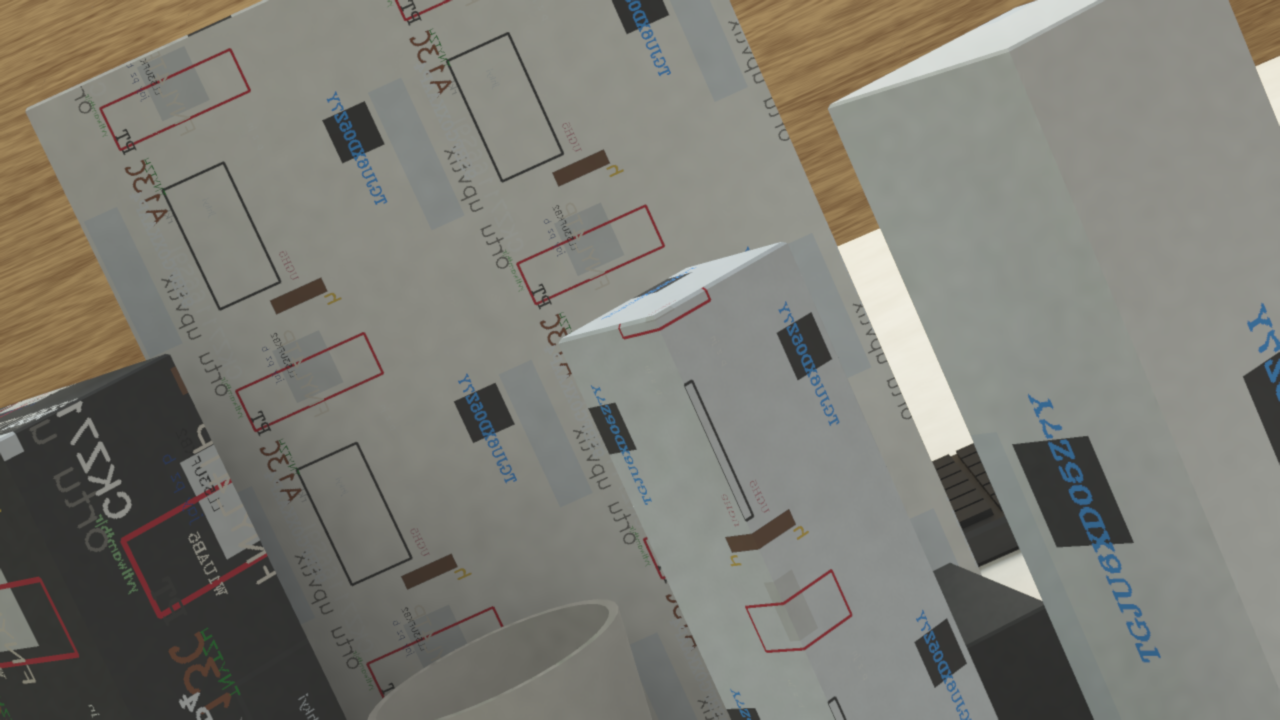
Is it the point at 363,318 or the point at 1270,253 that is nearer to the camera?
the point at 1270,253

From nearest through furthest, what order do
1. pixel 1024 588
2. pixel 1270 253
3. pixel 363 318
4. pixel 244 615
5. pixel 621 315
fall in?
pixel 621 315, pixel 1270 253, pixel 244 615, pixel 363 318, pixel 1024 588

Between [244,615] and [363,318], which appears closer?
[244,615]

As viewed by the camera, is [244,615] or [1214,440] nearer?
[1214,440]

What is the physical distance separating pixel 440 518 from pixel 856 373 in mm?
138

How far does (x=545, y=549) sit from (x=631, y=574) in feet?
0.09

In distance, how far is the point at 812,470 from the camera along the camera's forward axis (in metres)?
0.57

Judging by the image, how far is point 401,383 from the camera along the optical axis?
800 mm

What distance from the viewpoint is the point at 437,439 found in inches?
31.62

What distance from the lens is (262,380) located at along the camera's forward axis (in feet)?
2.62

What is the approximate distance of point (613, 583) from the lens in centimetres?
81.2

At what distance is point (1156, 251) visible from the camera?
0.61 metres

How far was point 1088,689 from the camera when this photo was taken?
0.67 metres

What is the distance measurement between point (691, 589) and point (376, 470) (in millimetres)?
236

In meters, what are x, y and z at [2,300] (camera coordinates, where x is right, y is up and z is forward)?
(-0.891, 0.083, 3.589)

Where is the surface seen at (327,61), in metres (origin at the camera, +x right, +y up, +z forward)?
(-0.096, 0.091, 0.785)

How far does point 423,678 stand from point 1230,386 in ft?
0.93

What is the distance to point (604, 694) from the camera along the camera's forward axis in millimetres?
734

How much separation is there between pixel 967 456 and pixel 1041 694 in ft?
1.25

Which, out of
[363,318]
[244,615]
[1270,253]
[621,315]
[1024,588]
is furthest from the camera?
[1024,588]

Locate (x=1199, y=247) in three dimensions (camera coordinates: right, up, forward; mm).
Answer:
(134, 27, 613)

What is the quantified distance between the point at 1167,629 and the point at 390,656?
0.28 meters

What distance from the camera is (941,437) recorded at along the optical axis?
1.18 m
